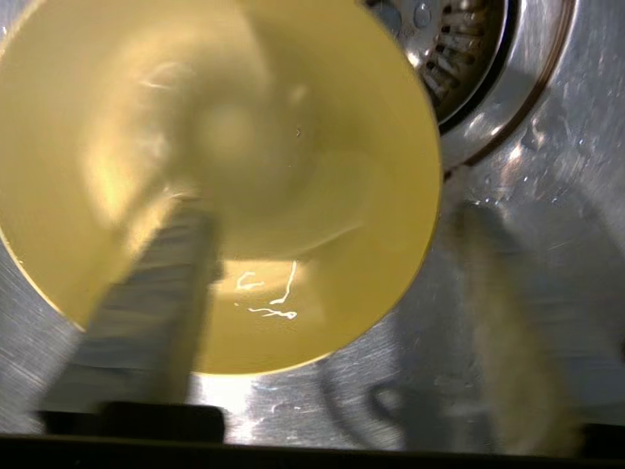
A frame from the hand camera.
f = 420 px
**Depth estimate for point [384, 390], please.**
Approx. 0.207 meters.

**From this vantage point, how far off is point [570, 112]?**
Approx. 0.148 meters.

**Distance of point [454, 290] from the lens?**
Approx. 0.182 meters.

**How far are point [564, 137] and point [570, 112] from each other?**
Approx. 0.009 meters.

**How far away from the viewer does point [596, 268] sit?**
Approx. 0.176 meters.

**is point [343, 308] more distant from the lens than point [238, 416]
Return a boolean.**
False

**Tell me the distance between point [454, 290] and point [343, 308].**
Approx. 0.070 meters.

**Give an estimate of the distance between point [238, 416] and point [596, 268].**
Approx. 0.177 meters.

